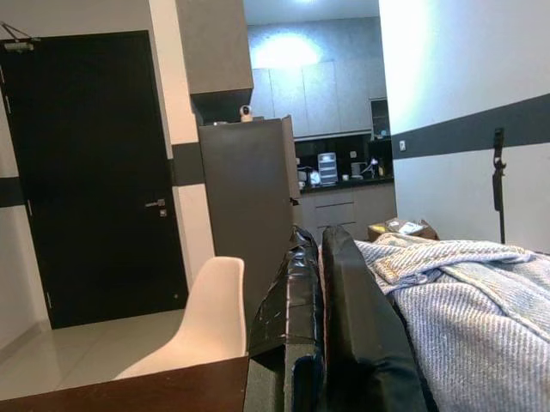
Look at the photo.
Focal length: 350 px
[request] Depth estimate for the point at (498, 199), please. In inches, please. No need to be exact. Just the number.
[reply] 41
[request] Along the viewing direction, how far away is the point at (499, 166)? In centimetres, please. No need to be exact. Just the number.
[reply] 103
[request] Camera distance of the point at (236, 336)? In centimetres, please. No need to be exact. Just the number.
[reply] 108
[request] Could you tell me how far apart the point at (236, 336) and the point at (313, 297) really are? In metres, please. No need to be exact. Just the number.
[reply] 1.09
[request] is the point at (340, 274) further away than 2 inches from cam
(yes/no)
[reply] yes
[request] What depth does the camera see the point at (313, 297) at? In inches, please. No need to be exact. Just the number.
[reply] 3
